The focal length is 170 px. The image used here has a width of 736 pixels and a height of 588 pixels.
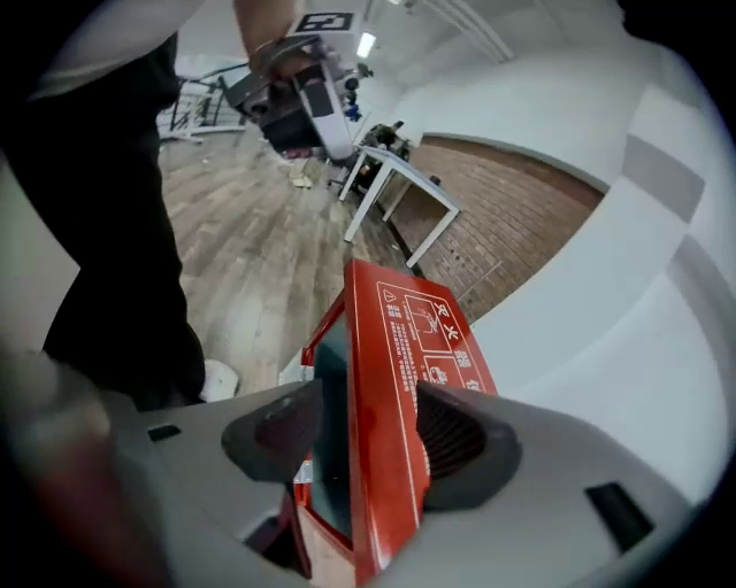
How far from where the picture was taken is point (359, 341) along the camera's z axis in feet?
0.521

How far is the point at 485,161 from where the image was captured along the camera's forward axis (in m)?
1.133

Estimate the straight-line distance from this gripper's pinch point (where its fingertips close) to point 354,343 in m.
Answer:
0.052

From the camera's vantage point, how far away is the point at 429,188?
1150mm

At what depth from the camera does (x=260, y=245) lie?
875mm

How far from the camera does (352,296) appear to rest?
19.6 cm

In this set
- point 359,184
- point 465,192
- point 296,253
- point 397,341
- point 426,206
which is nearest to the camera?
point 397,341

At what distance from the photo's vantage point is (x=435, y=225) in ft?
5.188

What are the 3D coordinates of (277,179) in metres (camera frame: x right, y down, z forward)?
(-0.996, -1.336, 1.611)

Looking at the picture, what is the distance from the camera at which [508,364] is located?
0.663 metres

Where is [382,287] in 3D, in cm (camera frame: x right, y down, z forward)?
(2.1, -1.3, 22.4)

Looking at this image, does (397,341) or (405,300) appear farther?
(405,300)

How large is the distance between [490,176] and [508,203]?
1.212 feet

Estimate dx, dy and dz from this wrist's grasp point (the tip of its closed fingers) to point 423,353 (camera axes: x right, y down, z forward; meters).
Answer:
(0.069, 0.007, 0.073)

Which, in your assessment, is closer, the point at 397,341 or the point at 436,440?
the point at 436,440

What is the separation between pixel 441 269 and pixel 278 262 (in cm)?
124.4

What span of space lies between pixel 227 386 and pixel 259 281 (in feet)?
1.575

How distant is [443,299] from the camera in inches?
10.54

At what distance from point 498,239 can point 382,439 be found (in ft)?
4.525

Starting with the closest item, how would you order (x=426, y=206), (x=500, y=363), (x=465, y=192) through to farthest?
(x=500, y=363)
(x=465, y=192)
(x=426, y=206)

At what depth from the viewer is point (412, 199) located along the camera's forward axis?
78.65 inches

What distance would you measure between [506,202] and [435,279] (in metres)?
0.834

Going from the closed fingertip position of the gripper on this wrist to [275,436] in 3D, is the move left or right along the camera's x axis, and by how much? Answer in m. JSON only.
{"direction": "left", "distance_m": 0.034}

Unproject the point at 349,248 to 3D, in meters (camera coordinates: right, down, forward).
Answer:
(-0.138, -0.396, 1.353)

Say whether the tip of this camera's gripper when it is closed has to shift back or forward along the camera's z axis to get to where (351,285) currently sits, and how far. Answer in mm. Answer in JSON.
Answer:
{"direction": "forward", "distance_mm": 102}

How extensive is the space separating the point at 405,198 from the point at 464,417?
2547mm

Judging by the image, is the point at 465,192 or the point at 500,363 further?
the point at 465,192
